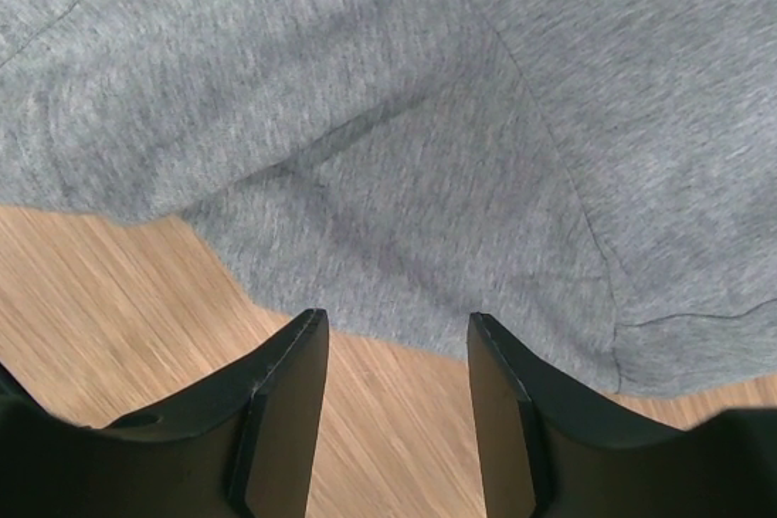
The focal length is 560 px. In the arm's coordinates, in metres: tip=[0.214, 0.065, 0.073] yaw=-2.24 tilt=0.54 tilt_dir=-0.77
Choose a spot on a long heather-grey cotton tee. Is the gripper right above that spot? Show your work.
Long heather-grey cotton tee: at (574, 129)
Going straight down, the gripper lands at: (387, 255)
Error right in the image ≈ 0.066 m
Error up in the image ≈ 0.045 m
Image right, in the arm's axes = (cos(yaw), sin(yaw)) = (cos(-2.24), sin(-2.24)) = (-0.620, -0.784)
Image up, in the arm's axes = (-sin(yaw), cos(yaw)) = (0.784, -0.620)
Move = error right * image right + error up * image up = 0.066 * (-0.620, -0.784) + 0.045 * (0.784, -0.620) = (-0.006, -0.080) m
Target = tip + move = (0.214, 0.065) + (-0.006, -0.080) = (0.208, -0.015) m
Length of the move = sqrt((-0.006)^2 + (-0.080)^2) = 0.080 m
Lined up (within 0.02 m)? 0.080 >= 0.02, so no
